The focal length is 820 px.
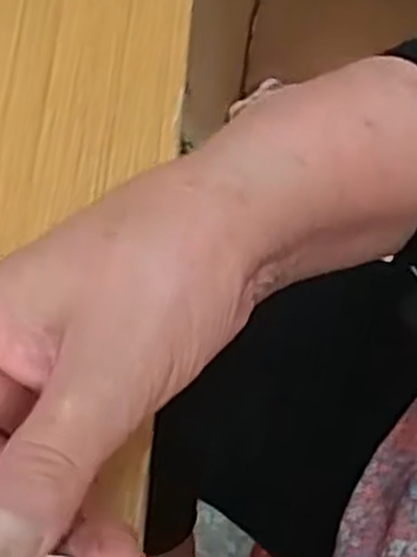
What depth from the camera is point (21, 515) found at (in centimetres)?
19.0

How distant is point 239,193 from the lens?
229 mm

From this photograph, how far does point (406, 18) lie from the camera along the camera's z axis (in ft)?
3.852

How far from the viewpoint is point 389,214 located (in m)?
0.272

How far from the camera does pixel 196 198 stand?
8.84 inches

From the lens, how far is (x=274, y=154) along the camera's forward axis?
0.241 meters

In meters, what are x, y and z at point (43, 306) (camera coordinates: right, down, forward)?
(-0.043, 0.007, 0.211)

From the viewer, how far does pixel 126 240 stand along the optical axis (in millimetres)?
214

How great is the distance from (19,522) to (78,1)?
30.8 centimetres

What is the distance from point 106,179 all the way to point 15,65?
0.255 feet

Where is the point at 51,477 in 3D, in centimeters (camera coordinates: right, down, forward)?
(-3.8, 4.8, 19.1)

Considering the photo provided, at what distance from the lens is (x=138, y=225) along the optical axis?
0.217 metres

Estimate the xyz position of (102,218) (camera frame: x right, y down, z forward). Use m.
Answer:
(-0.029, -0.016, 0.222)

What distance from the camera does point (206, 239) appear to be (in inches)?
8.59
